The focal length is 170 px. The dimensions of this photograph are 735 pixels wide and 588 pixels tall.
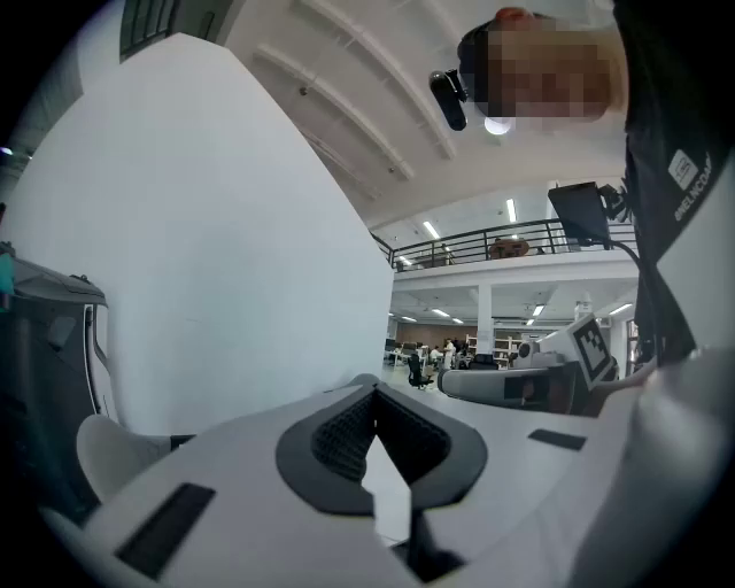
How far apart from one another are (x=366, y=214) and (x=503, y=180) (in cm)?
479.8

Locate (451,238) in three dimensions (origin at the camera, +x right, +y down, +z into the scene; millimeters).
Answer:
(2125, -1534, 4231)

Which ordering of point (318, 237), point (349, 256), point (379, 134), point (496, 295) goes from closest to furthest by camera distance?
point (318, 237), point (349, 256), point (496, 295), point (379, 134)

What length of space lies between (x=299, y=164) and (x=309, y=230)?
0.69m

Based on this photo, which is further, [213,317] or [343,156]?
[343,156]

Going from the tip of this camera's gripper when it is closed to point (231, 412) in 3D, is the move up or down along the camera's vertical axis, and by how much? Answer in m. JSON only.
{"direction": "down", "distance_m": 0.763}

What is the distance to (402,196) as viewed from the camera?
5.47 metres

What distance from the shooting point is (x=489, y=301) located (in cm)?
281.7

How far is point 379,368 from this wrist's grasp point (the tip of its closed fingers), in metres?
2.10

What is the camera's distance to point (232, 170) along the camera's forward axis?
0.93 m

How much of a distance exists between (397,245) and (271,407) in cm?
697.2

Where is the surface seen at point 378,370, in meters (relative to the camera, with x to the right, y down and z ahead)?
(0.078, 0.919, 2.021)

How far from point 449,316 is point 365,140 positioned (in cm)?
638.6

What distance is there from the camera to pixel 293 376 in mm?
1250

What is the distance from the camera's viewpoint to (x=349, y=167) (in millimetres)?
5042

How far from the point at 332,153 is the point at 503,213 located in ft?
19.52

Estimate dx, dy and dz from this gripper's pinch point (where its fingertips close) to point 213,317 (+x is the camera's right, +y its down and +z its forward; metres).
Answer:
(-1.030, 0.087, 0.765)

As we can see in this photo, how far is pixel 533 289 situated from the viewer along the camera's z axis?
8.739 feet

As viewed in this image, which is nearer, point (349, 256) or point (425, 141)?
point (349, 256)

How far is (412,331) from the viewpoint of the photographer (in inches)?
298.12

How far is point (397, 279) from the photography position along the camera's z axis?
4536mm

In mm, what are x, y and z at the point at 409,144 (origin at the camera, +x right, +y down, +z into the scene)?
(1123, -4573, 4144)

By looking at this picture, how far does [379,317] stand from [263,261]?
1.41 m

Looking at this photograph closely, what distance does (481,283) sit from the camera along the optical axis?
299.7 centimetres

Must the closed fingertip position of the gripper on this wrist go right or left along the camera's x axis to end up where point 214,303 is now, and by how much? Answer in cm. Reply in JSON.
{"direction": "left", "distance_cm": 102.6}

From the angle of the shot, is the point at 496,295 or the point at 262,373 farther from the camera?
the point at 496,295

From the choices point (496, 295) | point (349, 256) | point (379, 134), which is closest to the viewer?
point (349, 256)
